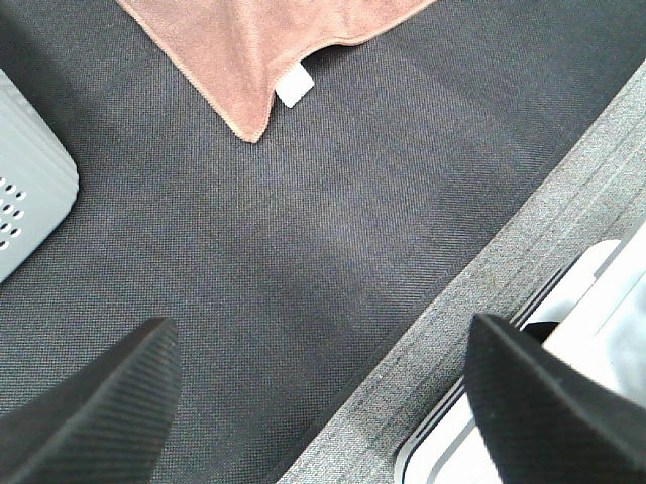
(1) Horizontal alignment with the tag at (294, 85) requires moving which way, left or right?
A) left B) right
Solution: A)
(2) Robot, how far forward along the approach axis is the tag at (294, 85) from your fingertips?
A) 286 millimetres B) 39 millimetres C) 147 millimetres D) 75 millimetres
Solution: A)
